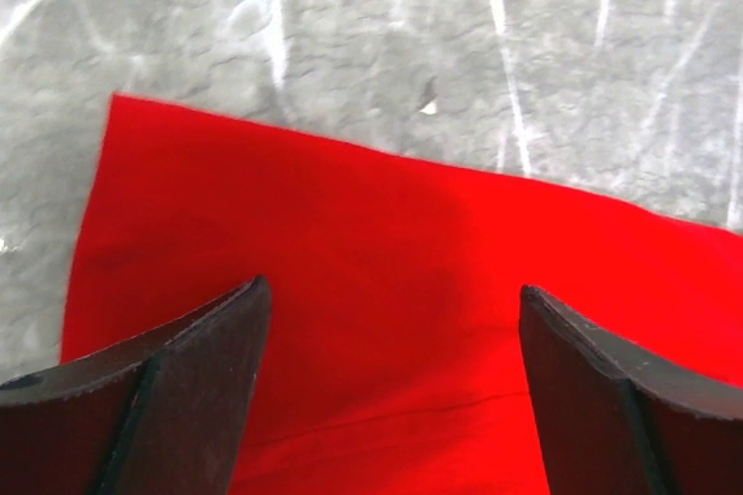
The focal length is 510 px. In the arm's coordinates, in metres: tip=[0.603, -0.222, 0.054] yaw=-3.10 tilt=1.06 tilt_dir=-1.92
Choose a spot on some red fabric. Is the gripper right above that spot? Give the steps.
Red fabric: at (391, 435)
Spot straight below the gripper: (356, 290)
Offset right in the picture: about 0.019 m
Offset up in the picture: about -0.053 m
Picture right, in the arm's axes = (cos(yaw), sin(yaw)) = (cos(-3.10), sin(-3.10)) = (-0.999, -0.042)
Picture up, in the arm's axes = (-sin(yaw), cos(yaw)) = (0.042, -0.999)
Move = offset right * picture right + offset up * picture up = 0.019 * (-0.999, -0.042) + (-0.053) * (0.042, -0.999) = (-0.021, 0.052) m
New position = tip + move = (0.603, -0.222) + (-0.021, 0.052) = (0.582, -0.170) m
Length of the move = sqrt((-0.021)^2 + 0.052^2) = 0.056 m
Lined up (within 0.02 m)? 0.056 >= 0.02, so no
